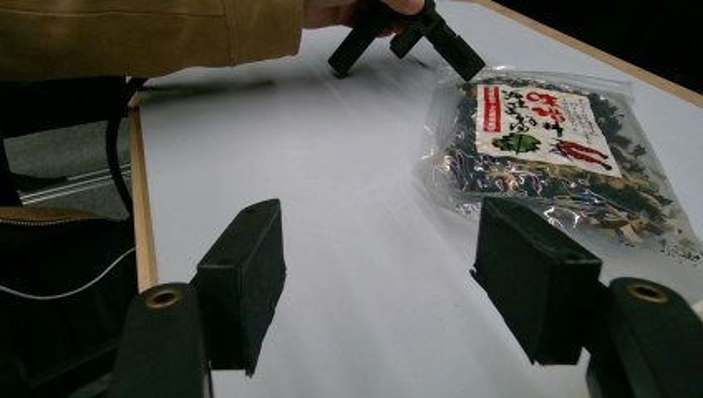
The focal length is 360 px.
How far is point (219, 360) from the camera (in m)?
0.07
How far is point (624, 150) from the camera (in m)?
0.28
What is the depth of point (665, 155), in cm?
30.4
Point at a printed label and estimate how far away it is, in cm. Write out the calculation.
Pixel: (536, 121)
Edges: (478, 116), (604, 137)
Size in the image = √((604 − 478)² + (137 − 116)²) = 128 px
True size ≈ 9.9 cm
Depth = focal length × true size ÷ size in the image = 360 × 9.9 ÷ 128 = 27.8 cm
